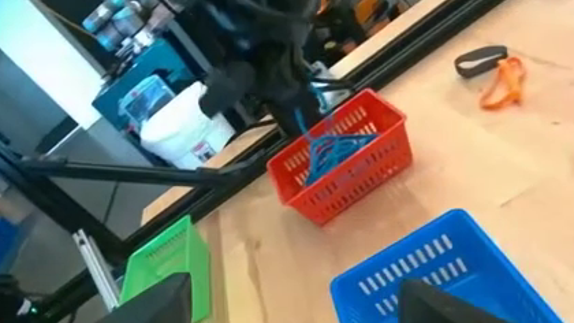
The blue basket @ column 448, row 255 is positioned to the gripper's right.
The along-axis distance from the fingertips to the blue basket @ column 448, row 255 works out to 201 mm.
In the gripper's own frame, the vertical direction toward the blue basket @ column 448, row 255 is down.
